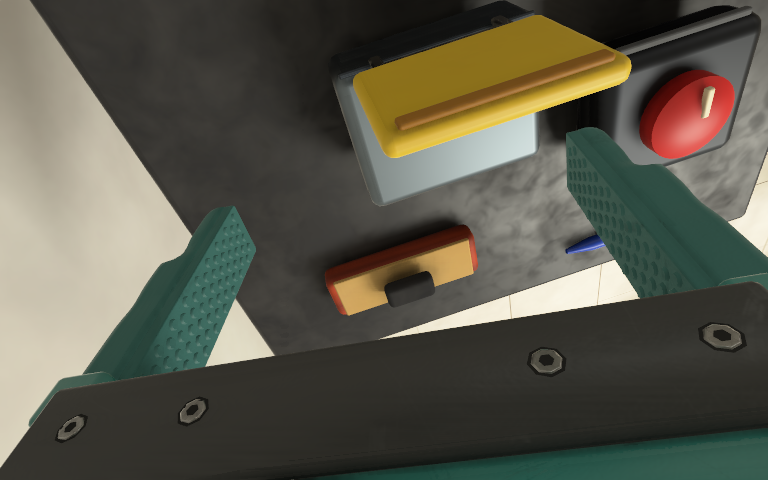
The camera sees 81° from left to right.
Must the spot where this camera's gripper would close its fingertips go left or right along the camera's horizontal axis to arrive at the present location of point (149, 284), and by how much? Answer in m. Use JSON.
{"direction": "left", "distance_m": 0.069}

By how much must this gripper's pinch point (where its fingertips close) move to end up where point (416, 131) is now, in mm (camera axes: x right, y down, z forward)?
(10, -33, 46)

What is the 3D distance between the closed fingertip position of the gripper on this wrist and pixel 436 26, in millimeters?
208

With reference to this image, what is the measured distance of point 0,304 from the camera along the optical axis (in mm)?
502

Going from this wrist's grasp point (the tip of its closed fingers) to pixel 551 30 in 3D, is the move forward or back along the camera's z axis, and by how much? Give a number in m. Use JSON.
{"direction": "forward", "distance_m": 0.087}

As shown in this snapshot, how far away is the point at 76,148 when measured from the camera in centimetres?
74.0

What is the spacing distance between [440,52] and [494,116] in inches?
2.97

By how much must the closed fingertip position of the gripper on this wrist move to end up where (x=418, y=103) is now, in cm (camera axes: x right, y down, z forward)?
(1.2, -5.0, 6.0)

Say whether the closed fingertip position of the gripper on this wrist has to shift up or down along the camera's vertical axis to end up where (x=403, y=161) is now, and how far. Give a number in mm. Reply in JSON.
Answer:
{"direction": "up", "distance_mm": 43}

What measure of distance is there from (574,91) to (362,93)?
0.106 m

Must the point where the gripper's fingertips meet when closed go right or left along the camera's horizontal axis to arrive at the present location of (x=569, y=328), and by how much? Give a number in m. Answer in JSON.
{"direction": "right", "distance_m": 0.021}

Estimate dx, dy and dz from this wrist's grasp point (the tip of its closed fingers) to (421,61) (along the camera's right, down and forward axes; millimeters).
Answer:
(17, -85, 98)

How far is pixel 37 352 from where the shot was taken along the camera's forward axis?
530 millimetres

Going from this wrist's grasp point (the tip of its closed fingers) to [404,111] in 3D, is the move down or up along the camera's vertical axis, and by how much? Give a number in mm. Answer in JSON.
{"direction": "up", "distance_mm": 45}

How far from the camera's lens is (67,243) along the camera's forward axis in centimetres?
64.3

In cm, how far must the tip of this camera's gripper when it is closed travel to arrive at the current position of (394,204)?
28.9

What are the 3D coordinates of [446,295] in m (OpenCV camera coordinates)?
(0.075, 0.067, 0.537)

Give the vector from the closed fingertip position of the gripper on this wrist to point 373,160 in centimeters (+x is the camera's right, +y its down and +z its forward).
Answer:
(-1.2, -4.2, 17.1)

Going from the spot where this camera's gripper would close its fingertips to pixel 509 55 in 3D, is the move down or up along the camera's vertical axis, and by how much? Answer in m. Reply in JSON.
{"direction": "up", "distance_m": 0.079}

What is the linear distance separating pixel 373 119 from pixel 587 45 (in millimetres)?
109
